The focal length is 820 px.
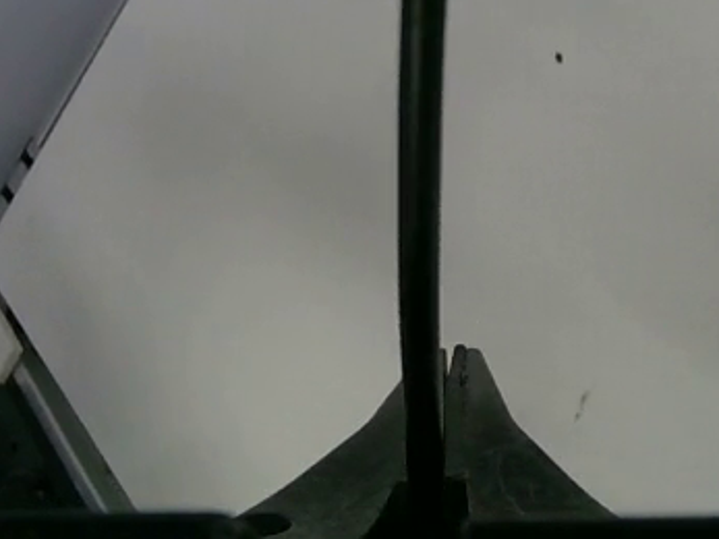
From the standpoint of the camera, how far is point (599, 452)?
0.28 metres

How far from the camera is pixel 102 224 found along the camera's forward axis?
518 millimetres

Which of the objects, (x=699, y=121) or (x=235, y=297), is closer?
(x=699, y=121)

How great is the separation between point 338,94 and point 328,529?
35.3 cm

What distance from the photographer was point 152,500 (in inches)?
16.78

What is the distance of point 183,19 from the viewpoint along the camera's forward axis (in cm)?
51.9

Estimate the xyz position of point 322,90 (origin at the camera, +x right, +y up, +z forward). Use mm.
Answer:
(-18, 90, 418)

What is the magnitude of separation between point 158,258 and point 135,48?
0.514ft

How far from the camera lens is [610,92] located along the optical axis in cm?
30.7

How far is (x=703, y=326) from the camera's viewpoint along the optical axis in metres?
0.26

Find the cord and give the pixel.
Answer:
(427, 71)

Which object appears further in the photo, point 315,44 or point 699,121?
point 315,44

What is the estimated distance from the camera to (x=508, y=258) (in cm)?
32.1

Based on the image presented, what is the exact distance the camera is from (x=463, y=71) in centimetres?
36.0

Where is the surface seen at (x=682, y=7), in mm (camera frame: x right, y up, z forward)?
(122, 100, 295)

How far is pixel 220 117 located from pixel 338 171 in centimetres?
10.5

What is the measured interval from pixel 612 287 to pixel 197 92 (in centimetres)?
29.2

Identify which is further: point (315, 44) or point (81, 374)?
point (81, 374)
